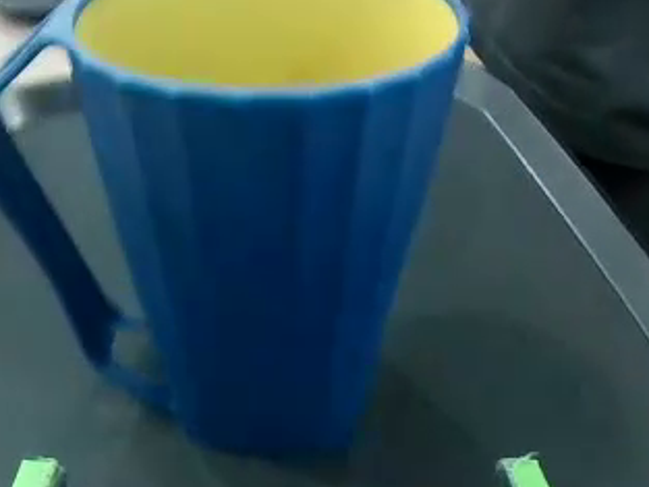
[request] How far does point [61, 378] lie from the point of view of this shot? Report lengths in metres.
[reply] approximately 0.220 metres
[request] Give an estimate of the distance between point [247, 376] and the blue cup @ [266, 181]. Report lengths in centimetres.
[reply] approximately 6.1 centimetres
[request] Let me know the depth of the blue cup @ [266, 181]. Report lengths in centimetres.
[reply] approximately 13.2 centimetres
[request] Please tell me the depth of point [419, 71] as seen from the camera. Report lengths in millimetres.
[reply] approximately 130 millimetres
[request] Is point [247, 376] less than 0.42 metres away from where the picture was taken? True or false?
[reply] true
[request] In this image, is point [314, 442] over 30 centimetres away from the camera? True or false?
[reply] false
